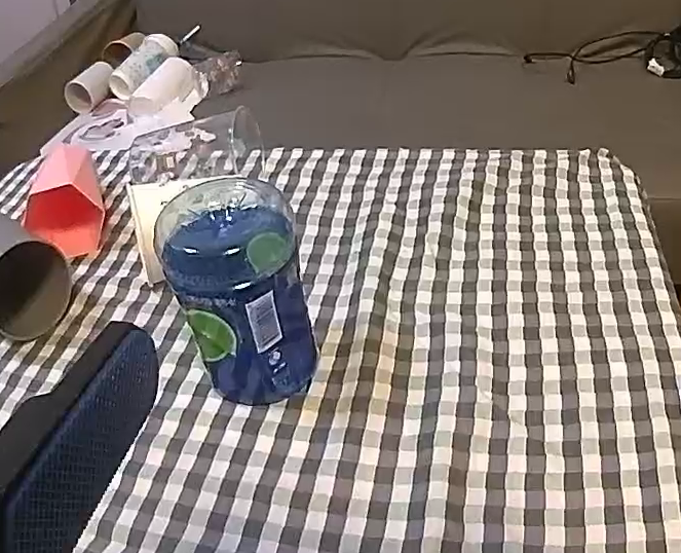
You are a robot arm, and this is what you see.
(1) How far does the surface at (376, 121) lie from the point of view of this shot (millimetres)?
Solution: 984 mm from the camera.
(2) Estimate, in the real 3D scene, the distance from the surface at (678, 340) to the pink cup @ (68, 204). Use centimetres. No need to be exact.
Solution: Just about 44 cm.
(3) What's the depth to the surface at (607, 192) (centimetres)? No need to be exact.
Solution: Close to 45 cm.
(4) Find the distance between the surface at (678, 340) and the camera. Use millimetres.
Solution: 335 mm, roughly.
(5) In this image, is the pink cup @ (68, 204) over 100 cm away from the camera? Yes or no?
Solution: No
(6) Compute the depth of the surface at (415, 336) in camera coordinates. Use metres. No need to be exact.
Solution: Somewhere near 0.38 m.
